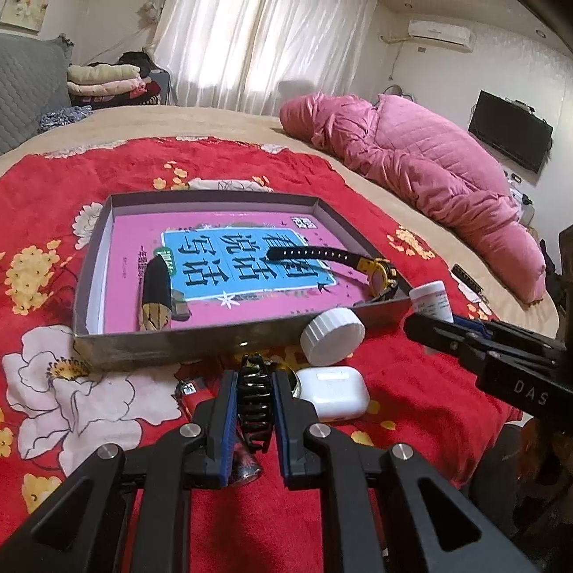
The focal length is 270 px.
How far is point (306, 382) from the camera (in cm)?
18.2
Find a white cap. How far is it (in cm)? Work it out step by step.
Location: (333, 335)
Edges: (306, 356), (357, 317)
Apparent size = √((357 - 306)² + (356 - 317)²) = 64 px
Real size ≈ 4.7 cm
Distance = focal length · real size / apparent size = 270 · 4.7 / 64 = 19.8 cm
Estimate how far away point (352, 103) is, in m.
0.792
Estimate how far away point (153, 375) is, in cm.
17.1
